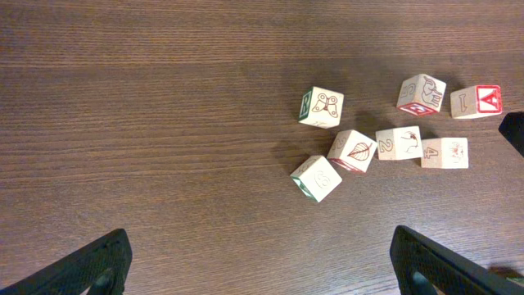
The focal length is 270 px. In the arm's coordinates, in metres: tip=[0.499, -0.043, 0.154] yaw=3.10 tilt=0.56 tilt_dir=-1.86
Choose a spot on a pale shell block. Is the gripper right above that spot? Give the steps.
Pale shell block: pixel (317, 179)
Going straight down, the gripper lands at: (235, 197)
Gap right in the image ≈ 0.071 m
Gap up in the image ≈ 0.018 m
Image right, in the arm's axes = (cos(yaw), sin(yaw)) = (cos(3.10), sin(3.10)) = (-0.999, 0.042)
Image up, in the arm's axes = (-sin(yaw), cos(yaw)) = (-0.042, -0.999)
Move = gap right · image right + gap up · image up = 0.071 · (-0.999, 0.042) + 0.018 · (-0.042, -0.999) = (-0.072, -0.015) m
Goal = tip + move = (0.499, -0.043) + (-0.072, -0.015) = (0.427, -0.058) m
Length of the move = √((-0.072)² + (-0.015)²) = 0.074 m
Lined up (within 0.02 m)? 0.074 ≥ 0.02, so no
